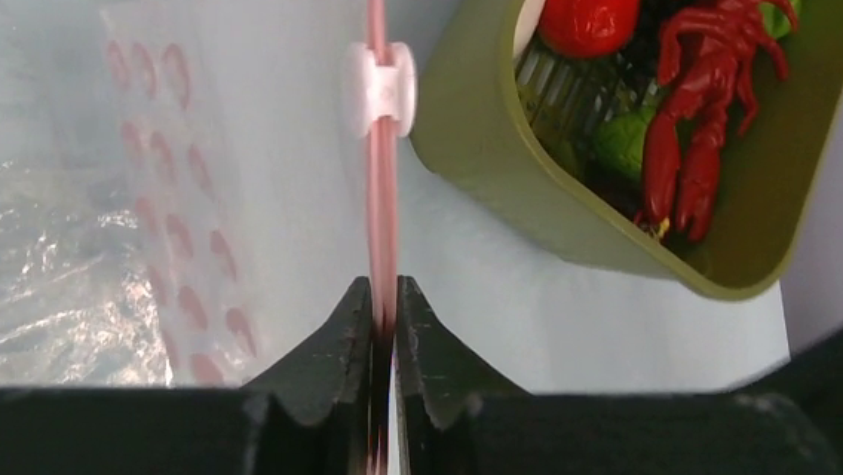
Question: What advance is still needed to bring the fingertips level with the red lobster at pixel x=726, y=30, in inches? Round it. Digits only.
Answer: 11

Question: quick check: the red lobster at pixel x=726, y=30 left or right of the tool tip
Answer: right

